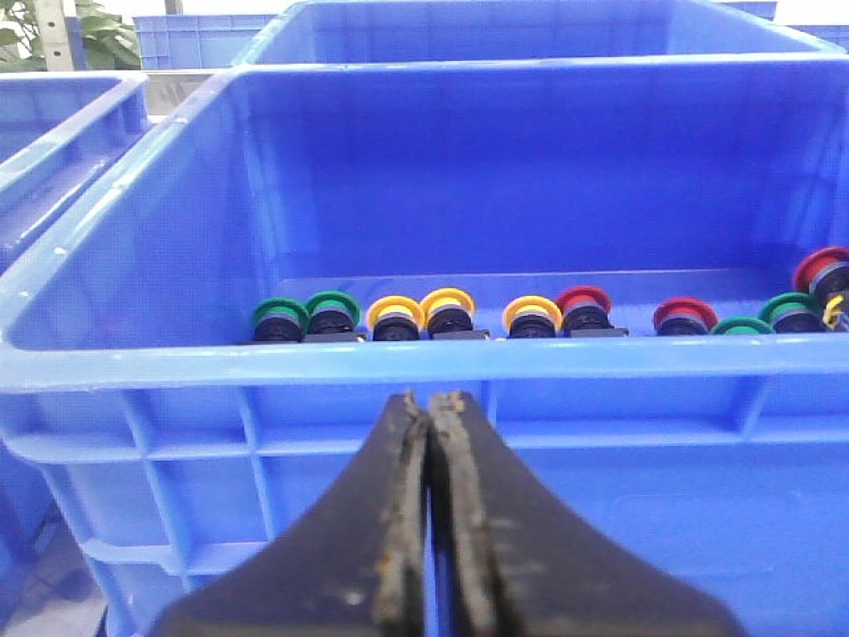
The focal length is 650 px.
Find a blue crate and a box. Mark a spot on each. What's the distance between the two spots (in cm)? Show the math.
Blue crate: at (173, 40), depth ≈ 135.8 cm
Box: at (323, 32), depth ≈ 70.1 cm
Difference in the image plane ≈ 47.7 cm
Depth difference = 135.8 − 70.1 = 65.7 cm
Total distance = √(difference in the image plane² + depth difference²) = √(47.7² + 65.7²) = 81.2 cm
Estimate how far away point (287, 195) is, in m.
0.460
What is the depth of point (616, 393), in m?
0.174
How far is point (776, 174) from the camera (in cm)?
46.6
